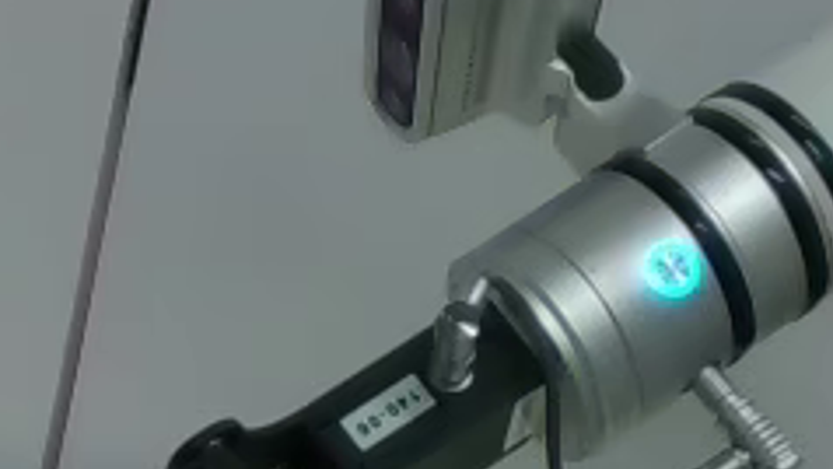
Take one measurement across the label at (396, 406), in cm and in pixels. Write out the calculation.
Actual span ≈ 2.3 cm
Edges: (350, 439), (425, 387)
Span in the image = √((425 − 350)² + (439 − 387)²) = 91 px
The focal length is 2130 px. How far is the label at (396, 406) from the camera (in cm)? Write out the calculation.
Distance from the camera = focal length × actual span ÷ span in the image = 2130 × 2.3 ÷ 91 = 53.8 cm
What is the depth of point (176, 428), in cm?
77.7
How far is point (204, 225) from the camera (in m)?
0.758
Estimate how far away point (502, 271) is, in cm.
51.2
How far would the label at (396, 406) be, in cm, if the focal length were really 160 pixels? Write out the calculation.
Distance from the camera = focal length × actual span ÷ span in the image = 160 × 2.3 ÷ 91 = 4.0 cm
